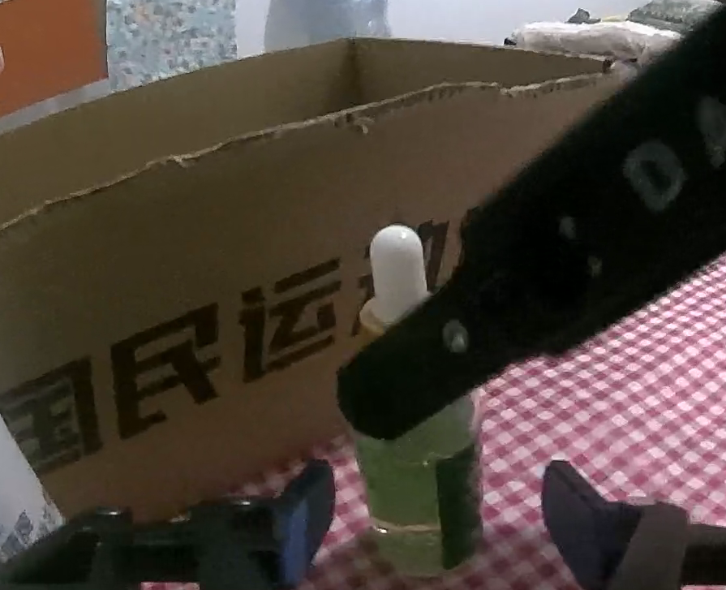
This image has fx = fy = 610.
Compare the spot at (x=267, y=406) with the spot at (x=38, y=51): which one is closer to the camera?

spot at (x=267, y=406)

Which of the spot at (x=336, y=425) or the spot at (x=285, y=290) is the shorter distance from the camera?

spot at (x=285, y=290)

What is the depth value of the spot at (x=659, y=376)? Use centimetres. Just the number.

22.0

